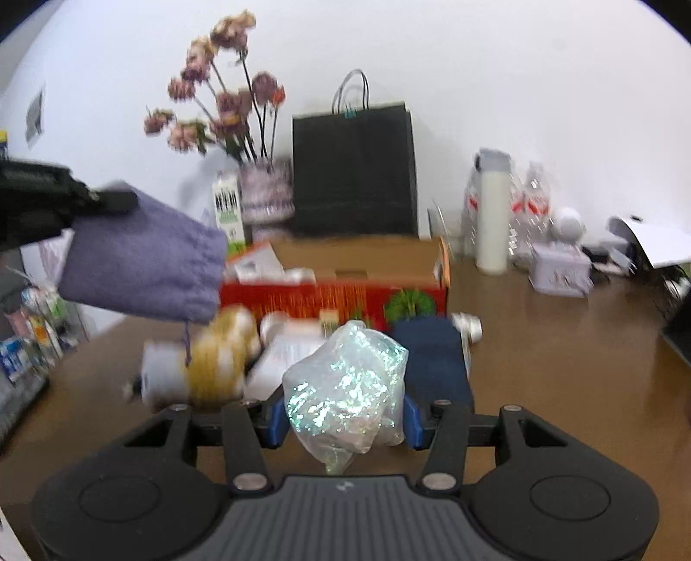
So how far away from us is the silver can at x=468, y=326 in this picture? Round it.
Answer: 33 cm
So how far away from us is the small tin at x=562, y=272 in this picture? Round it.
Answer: 44 cm
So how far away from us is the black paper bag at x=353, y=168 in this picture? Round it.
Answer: 59 cm
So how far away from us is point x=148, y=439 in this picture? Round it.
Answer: 7 cm
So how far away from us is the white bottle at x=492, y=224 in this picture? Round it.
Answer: 52 cm
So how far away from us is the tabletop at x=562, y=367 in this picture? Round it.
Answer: 28 cm
